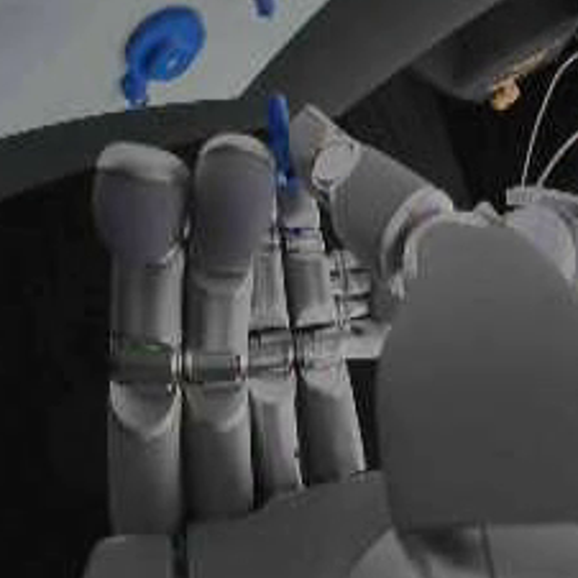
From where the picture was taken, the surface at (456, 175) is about 2.422 metres away.
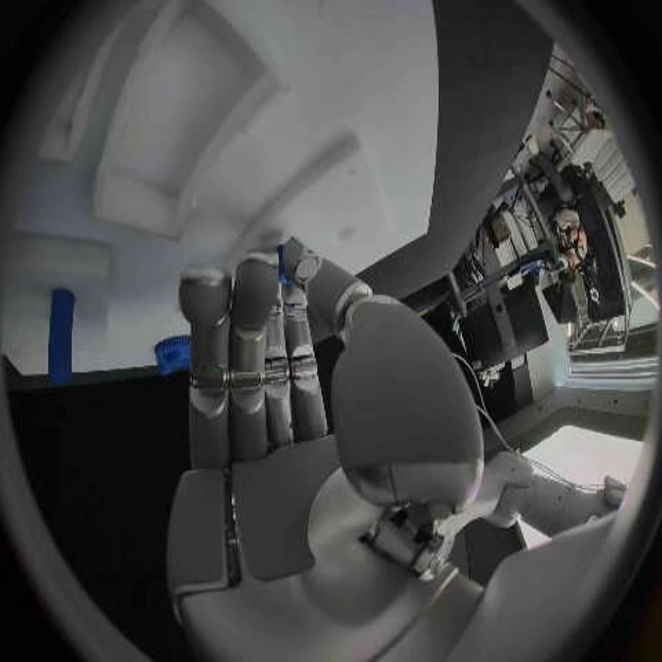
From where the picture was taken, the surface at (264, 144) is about 0.061 metres away.
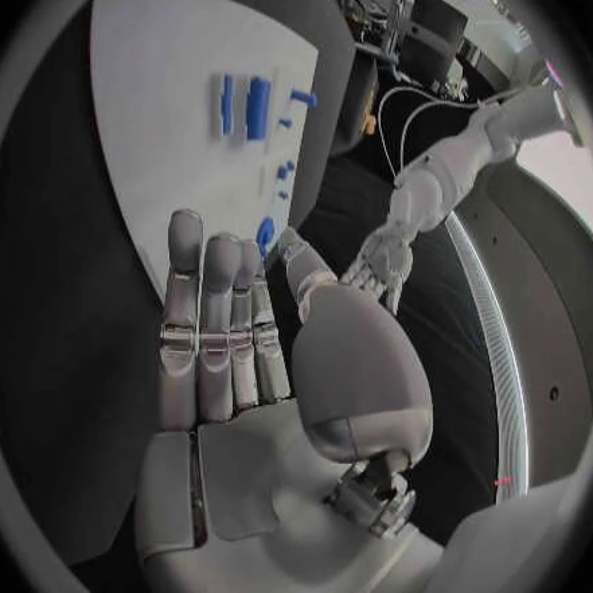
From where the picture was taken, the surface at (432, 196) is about 0.265 metres away.
